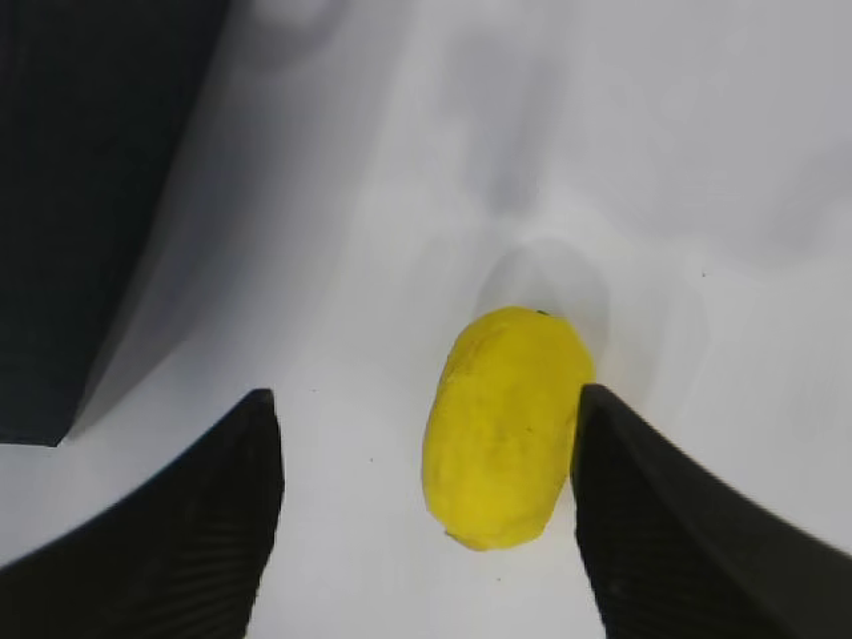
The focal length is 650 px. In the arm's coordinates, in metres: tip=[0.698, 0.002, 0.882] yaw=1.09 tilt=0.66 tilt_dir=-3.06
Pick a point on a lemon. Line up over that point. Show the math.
Lemon: at (506, 426)
Spot straight below the gripper: (497, 414)
Offset right in the image ≈ 0.003 m
Offset up in the image ≈ -0.003 m
Image right, in the arm's axes = (cos(yaw), sin(yaw)) = (cos(1.09), sin(1.09)) = (0.462, 0.887)
Image up, in the arm's axes = (-sin(yaw), cos(yaw)) = (-0.887, 0.462)
Move = offset right × image right + offset up × image up = 0.003 × (0.462, 0.887) + (-0.003) × (-0.887, 0.462) = (0.004, 0.001) m
Goal = tip + move = (0.698, 0.002) + (0.004, 0.001) = (0.702, 0.003) m
Length of the move = √(0.004² + 0.001²) = 0.004 m
Lined up before the move (within 0.02 m)? 0.004 < 0.02, so yes
